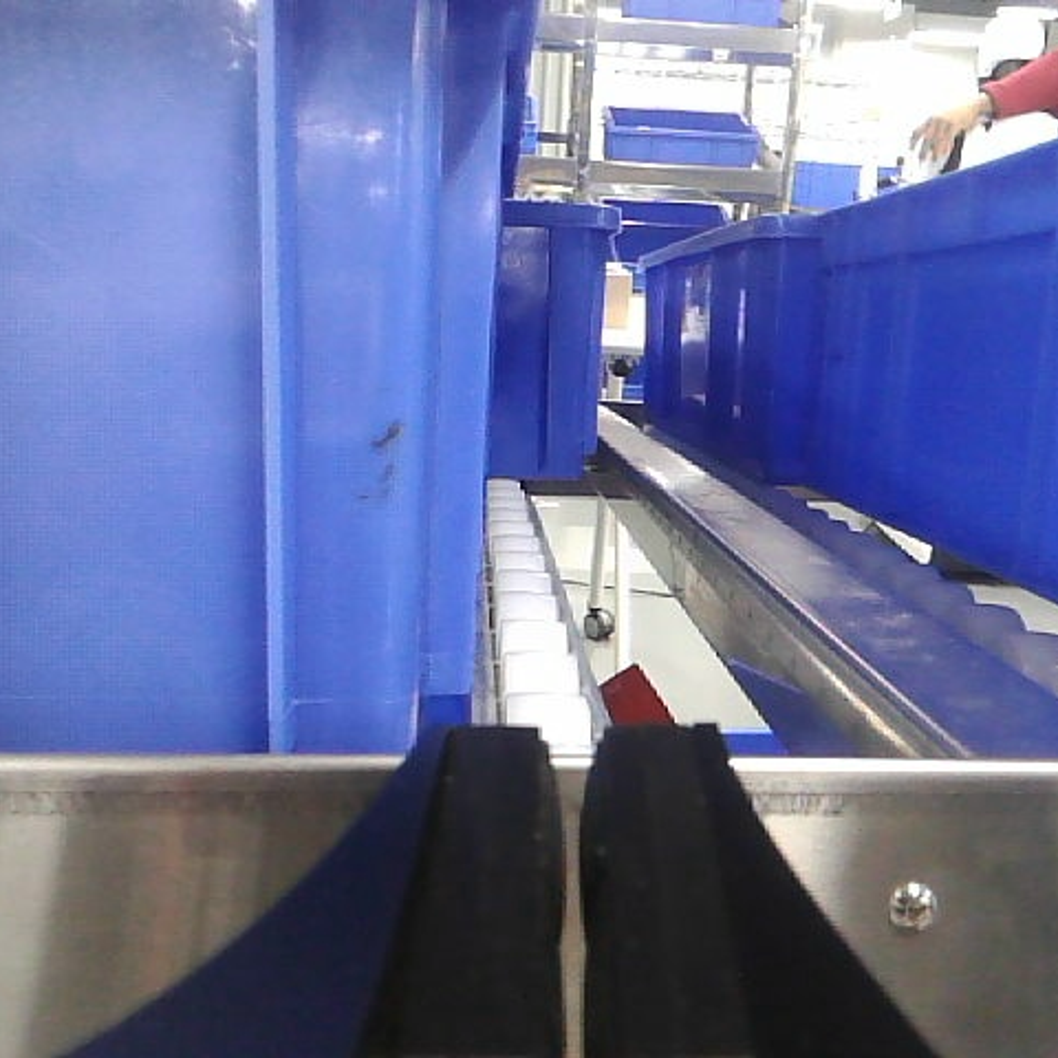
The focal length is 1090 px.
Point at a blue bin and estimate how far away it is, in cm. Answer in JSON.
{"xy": [552, 241], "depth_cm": 65.4}
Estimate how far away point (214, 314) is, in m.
0.195
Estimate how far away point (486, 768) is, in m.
0.100
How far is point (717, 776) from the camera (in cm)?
9.9
